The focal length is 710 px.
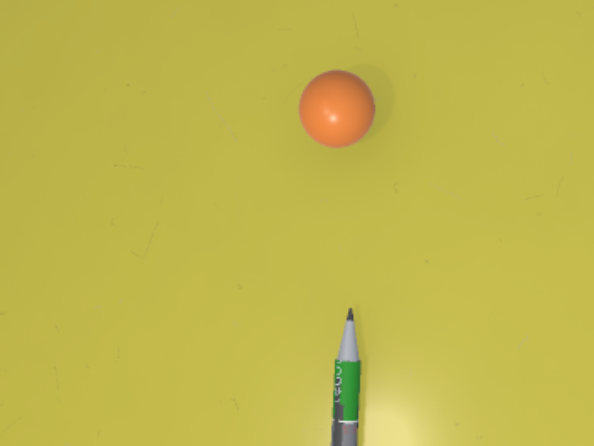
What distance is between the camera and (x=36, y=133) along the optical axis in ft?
1.531

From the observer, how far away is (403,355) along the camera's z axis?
36.3cm

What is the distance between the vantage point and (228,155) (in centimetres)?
41.3

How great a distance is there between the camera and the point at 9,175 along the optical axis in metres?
0.471

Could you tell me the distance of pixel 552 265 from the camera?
0.341 m

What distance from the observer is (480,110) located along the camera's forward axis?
36.3 cm

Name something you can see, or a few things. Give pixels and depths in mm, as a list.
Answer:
- marker (345, 423): 357 mm
- ball (337, 108): 350 mm

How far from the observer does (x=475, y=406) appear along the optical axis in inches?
13.68

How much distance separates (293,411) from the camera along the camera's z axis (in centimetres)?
38.2
